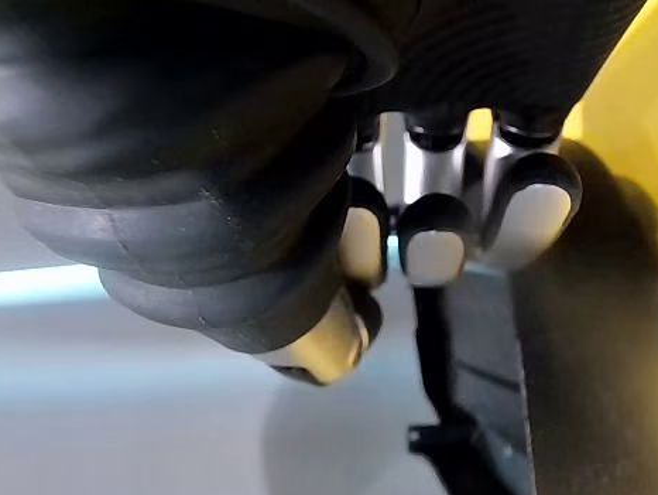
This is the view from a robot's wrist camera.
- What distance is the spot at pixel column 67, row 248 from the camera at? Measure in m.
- The camera is 0.064 meters from the spot at pixel column 67, row 248.
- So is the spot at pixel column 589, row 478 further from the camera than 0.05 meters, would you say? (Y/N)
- Y
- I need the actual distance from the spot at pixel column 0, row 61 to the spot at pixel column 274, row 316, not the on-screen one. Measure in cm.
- Approximately 4.7 centimeters.
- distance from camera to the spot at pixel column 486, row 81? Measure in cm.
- Maybe 8.2 centimeters.
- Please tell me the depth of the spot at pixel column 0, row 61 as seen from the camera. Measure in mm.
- 45 millimeters, roughly.
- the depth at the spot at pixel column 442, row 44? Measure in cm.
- It's roughly 7.2 centimeters from the lens.
